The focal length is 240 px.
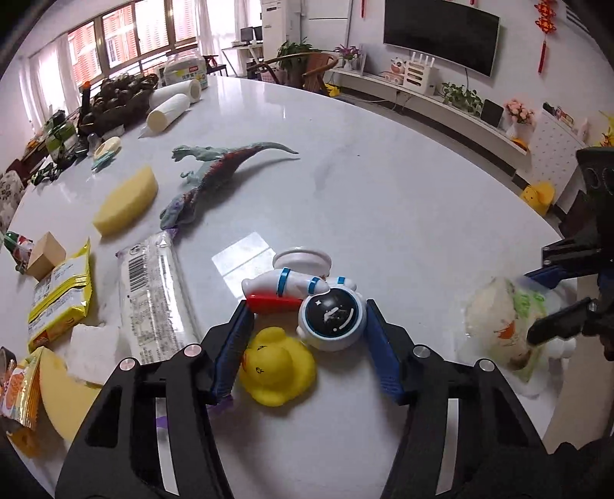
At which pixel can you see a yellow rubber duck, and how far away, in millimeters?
(278, 370), 91 millimeters

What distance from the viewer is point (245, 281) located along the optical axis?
114mm

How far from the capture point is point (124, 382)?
0.049 m

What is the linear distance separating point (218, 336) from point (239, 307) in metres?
0.023

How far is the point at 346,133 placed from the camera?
270 mm

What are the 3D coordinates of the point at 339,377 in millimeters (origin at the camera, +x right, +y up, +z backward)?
(16, -63, -106)

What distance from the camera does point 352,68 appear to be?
2092 mm

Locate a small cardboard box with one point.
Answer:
(46, 255)

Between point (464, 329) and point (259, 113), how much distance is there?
1.206 feet

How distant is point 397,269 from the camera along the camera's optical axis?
0.146 m

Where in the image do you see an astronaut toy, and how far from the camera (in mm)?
[332,317], 100 mm

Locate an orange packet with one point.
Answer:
(17, 388)

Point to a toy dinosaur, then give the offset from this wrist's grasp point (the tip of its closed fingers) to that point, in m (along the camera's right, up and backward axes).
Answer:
(215, 171), offset (-0.076, 0.100, -0.047)

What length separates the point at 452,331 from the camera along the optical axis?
11.7 centimetres

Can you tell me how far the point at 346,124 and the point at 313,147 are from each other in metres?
0.089

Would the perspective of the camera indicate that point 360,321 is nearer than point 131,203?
Yes

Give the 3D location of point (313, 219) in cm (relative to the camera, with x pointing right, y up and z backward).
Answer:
(0.4, 2.3, -17.2)

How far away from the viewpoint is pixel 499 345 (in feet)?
0.349

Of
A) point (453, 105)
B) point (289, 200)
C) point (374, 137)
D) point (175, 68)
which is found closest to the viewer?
point (289, 200)

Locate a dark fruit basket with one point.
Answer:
(119, 100)

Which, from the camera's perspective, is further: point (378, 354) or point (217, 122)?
point (217, 122)

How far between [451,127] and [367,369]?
245.3 centimetres

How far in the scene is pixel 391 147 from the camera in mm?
250
